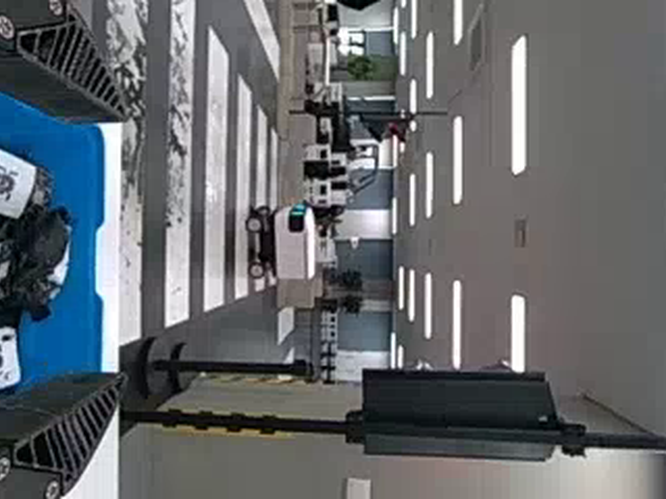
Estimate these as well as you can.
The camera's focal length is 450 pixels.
The real-world distance between the spot at pixel (282,437) and the spot at pixel (552,360) is approximately 2.34 meters.
The direct distance between the spot at pixel (325,441) and the spot at pixel (623,25) works out to 3.15 meters.
From the spot at pixel (612,61) to the spot at pixel (377,227) it is 6.82 meters.
The z-distance from the camera to the spot at pixel (552,360) is 3.68 meters.
